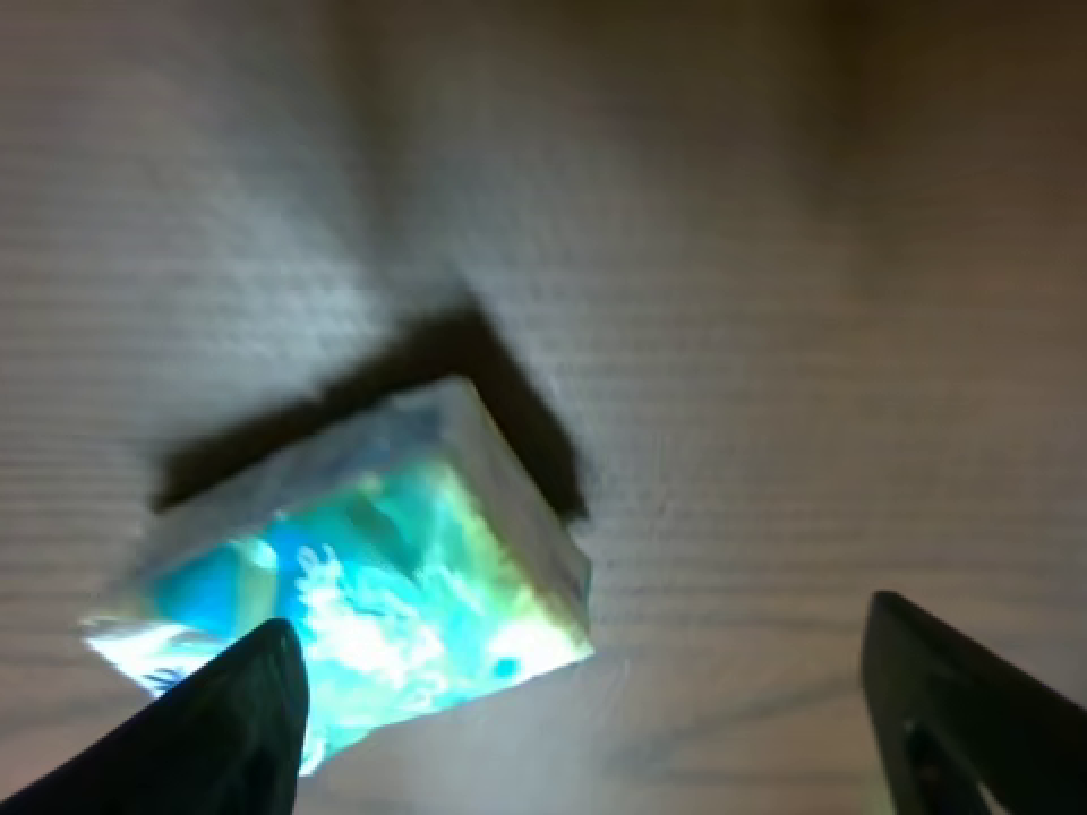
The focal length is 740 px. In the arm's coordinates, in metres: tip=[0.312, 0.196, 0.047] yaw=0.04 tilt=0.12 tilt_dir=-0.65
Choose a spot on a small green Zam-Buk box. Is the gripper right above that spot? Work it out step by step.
Small green Zam-Buk box: at (386, 539)
Spot straight below the gripper: (537, 441)
Gap right in the image ≈ -0.026 m
Gap up in the image ≈ 0.001 m
Image right, in the arm's axes = (cos(yaw), sin(yaw)) = (cos(0.04), sin(0.04)) = (0.999, 0.040)
Image up, in the arm's axes = (-sin(yaw), cos(yaw)) = (-0.040, 0.999)
Move = gap right × image right + gap up × image up = -0.026 × (0.999, 0.040) + 0.001 × (-0.040, 0.999) = (-0.026, 0.000) m
Goal = tip + move = (0.312, 0.196) + (-0.026, 0.000) = (0.286, 0.196) m
Distance to move = √((-0.026)² + 0.000²) = 0.026 m
Lined up (within 0.02 m)? 0.026 ≥ 0.02, so no
